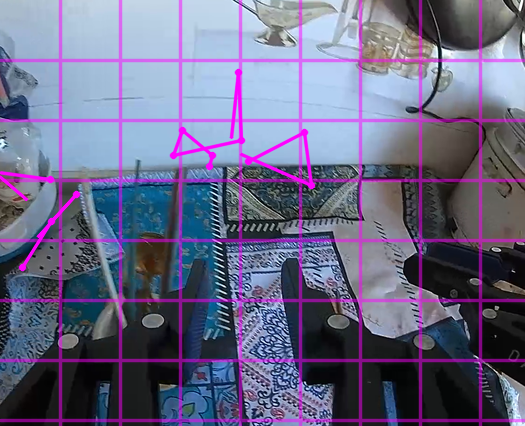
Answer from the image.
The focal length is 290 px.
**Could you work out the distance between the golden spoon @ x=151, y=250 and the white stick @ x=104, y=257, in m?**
0.049 meters.

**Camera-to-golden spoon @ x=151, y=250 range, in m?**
0.225 meters.

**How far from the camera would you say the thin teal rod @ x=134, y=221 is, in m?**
0.405 meters.

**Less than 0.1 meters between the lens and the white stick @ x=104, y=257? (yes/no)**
No.

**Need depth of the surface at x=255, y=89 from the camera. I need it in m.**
0.351 meters.

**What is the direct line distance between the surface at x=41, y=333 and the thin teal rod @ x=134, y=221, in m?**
0.221 meters.

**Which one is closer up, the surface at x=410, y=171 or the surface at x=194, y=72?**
The surface at x=194, y=72.

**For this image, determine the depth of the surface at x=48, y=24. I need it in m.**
0.217 meters.

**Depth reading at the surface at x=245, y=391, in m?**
0.278 meters.

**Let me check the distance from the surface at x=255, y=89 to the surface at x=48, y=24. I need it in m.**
0.293 meters.

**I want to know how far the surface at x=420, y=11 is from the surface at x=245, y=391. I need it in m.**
0.489 meters.

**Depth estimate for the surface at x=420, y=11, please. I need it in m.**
0.243 meters.

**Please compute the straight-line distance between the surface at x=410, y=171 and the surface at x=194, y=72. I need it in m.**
0.420 meters.

